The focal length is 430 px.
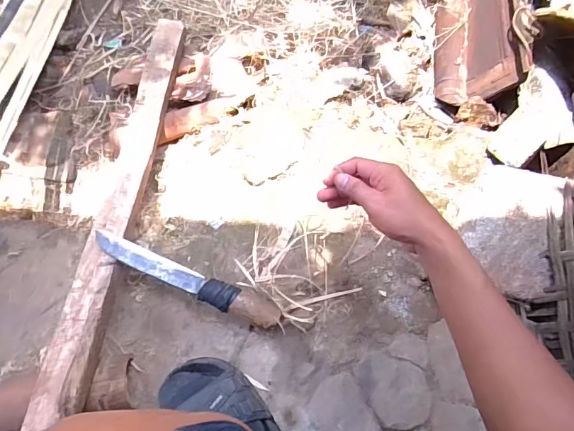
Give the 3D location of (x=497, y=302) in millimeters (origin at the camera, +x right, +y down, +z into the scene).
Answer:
(197, 81, 396)

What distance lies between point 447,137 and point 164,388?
66.8 cm

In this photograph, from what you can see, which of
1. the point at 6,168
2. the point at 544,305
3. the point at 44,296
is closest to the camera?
the point at 544,305

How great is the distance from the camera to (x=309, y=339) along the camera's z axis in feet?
2.315

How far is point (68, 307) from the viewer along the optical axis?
0.646m

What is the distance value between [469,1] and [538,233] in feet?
1.993

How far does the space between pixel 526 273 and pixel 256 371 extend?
1.440ft

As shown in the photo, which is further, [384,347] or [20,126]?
[20,126]

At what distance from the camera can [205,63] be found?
894mm

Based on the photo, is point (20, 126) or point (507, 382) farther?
point (20, 126)

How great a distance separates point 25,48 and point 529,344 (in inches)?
40.66

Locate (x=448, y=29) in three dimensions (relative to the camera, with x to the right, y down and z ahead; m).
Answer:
(0.365, -0.421, 0.916)

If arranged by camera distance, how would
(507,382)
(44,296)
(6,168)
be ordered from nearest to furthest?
(507,382), (44,296), (6,168)

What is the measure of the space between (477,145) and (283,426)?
596 millimetres

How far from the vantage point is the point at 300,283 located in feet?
2.377

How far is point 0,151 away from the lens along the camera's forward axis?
857 mm

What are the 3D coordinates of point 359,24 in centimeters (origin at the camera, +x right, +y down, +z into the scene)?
(16.9, -44.4, 95.4)

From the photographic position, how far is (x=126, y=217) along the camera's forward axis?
2.359 feet

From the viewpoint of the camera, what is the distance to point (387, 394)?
2.225 feet

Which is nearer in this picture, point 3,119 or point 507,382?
point 507,382

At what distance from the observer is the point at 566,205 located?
0.627 metres

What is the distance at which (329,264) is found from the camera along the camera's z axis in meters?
0.735

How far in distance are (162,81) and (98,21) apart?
0.317 m
